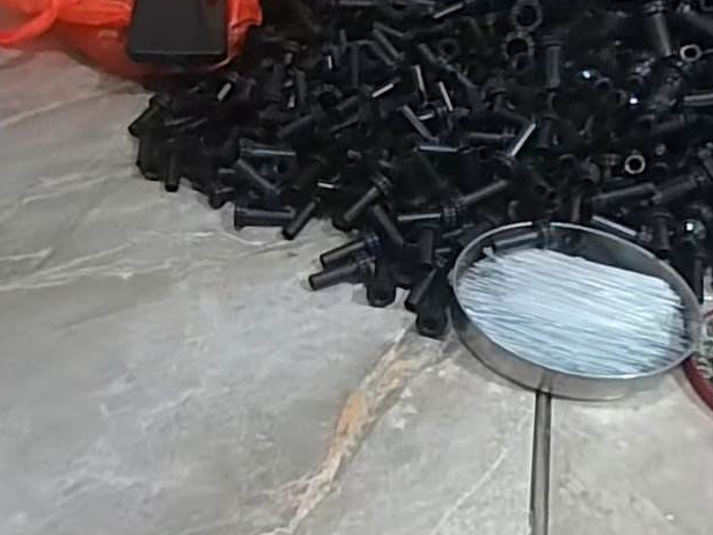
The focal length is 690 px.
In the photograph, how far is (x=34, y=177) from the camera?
465 mm

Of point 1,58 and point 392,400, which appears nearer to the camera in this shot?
point 392,400

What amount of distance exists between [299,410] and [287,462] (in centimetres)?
3.0

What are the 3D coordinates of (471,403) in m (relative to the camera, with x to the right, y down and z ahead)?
(0.062, 0.073, 0.384)

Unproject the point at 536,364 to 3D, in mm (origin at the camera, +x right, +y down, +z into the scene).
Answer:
(98, 53, 390)

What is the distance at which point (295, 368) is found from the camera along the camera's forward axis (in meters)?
0.387

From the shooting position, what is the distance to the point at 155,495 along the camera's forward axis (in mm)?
335

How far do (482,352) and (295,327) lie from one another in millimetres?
108

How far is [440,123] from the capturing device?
486 millimetres

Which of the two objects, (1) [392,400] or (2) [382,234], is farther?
(2) [382,234]

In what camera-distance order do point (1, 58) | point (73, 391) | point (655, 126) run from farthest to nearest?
point (1, 58)
point (655, 126)
point (73, 391)

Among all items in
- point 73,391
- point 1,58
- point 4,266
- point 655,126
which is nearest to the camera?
point 73,391

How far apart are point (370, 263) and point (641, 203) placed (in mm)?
181

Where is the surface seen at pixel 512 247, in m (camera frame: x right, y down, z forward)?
(0.096, -0.013, 0.434)

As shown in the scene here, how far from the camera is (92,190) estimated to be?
0.464 m

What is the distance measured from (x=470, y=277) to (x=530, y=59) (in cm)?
18.7

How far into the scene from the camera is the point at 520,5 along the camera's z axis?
52.5cm

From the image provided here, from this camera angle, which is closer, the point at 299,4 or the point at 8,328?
the point at 8,328

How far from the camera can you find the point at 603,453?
371mm

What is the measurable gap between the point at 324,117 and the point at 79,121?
19.1cm

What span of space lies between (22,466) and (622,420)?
0.311 metres

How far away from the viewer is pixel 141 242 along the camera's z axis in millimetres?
442

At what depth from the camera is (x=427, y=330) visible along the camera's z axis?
404 mm
